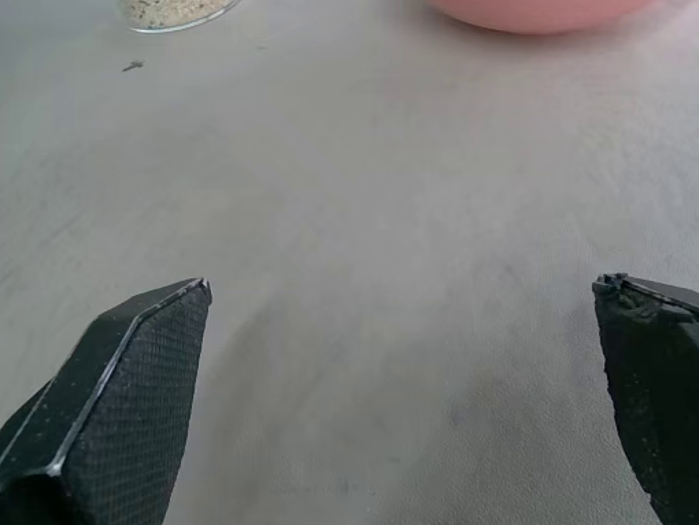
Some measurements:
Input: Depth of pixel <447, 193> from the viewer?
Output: Pixel <447, 193> has a depth from the camera of 0.143m.
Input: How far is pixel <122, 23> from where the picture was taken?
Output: The distance from the camera to pixel <122, 23> comes out to 0.249m.
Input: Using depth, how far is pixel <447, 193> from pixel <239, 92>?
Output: Going straight from pixel <447, 193> to pixel <239, 92> covers 0.093m.
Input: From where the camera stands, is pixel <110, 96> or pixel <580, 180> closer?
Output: Weighing pixel <110, 96> against pixel <580, 180> for camera distance, the nearer is pixel <580, 180>.
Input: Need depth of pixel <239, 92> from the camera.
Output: Looking through the camera, pixel <239, 92> is about 0.194m away.
